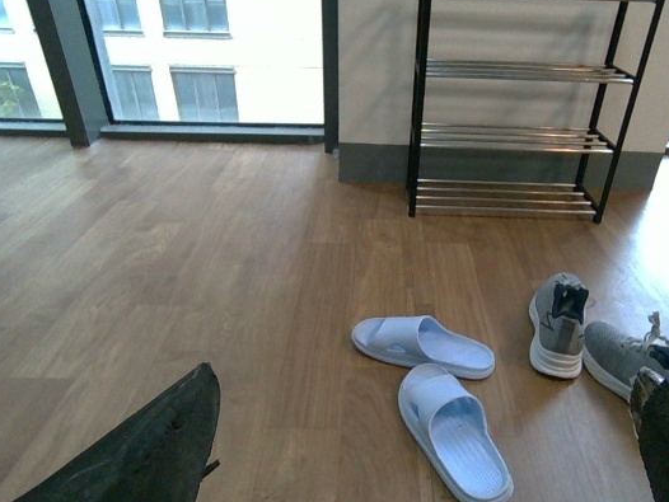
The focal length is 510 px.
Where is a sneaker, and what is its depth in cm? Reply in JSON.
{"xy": [557, 305], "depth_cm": 81.0}
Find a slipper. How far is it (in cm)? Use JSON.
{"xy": [444, 417], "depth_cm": 70.8}
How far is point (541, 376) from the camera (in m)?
0.822
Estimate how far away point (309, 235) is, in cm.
121.4
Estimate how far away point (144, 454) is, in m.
0.074
